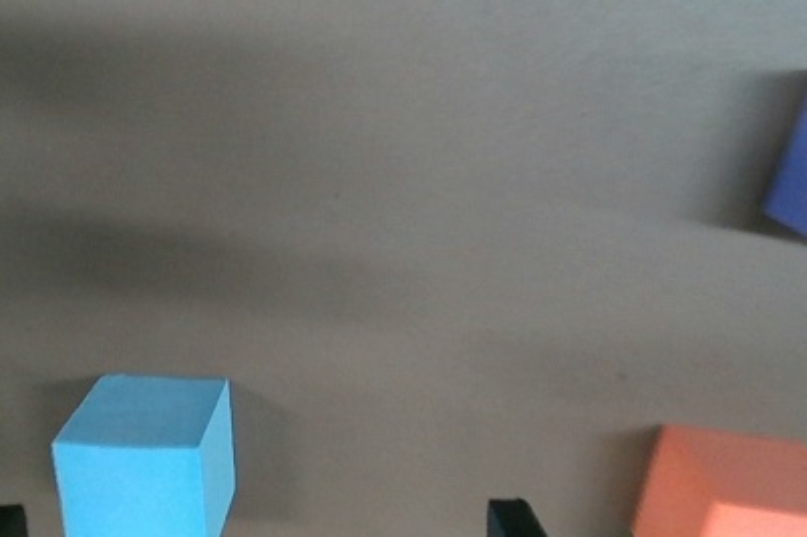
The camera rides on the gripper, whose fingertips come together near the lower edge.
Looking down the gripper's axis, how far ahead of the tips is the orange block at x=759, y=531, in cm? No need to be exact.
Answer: 12 cm
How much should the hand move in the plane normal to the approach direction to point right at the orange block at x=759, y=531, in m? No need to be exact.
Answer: 0.18 m to the right, 0.07 m down
